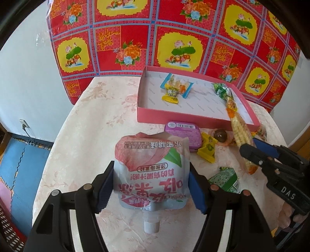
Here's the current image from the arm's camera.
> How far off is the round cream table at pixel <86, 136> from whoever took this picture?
17.1 centimetres
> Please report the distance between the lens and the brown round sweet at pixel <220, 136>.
18.2 centimetres
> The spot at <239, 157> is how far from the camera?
17.0 centimetres
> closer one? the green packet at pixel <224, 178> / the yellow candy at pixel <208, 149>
the green packet
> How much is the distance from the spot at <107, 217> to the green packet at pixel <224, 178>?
15.3 centimetres
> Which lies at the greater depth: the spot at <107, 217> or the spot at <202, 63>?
the spot at <202, 63>
